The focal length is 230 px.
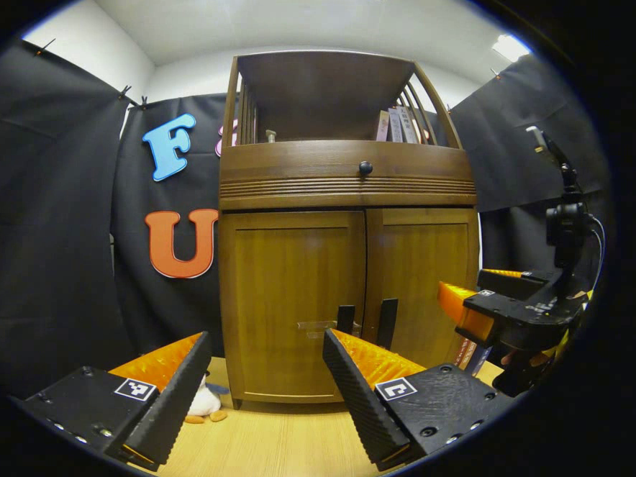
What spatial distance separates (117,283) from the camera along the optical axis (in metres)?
0.646

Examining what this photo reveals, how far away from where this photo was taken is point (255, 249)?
400 millimetres

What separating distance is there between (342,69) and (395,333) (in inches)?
34.18

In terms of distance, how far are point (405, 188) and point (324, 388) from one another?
0.516 metres

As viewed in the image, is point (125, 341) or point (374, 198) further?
point (125, 341)

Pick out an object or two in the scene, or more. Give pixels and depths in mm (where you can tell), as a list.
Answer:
- light wooden floor [275,445]
- small dark knob [365,167]: 405 mm
- shoe cabinet [347,259]: 418 mm

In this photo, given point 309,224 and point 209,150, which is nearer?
point 309,224

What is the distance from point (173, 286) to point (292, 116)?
924 mm

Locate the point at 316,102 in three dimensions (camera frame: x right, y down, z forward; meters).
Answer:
(0.023, -0.594, 0.752)

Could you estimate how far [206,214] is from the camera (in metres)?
0.810

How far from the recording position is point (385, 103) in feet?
2.455

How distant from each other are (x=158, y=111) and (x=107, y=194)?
0.571m

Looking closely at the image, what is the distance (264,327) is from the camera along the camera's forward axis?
40.8 cm

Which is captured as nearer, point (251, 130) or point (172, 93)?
point (251, 130)

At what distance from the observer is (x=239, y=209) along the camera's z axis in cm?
39.5

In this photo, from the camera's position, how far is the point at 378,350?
11.6 centimetres

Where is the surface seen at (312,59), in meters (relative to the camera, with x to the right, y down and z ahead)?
(0.024, -0.640, 0.521)

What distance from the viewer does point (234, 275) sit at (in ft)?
1.306
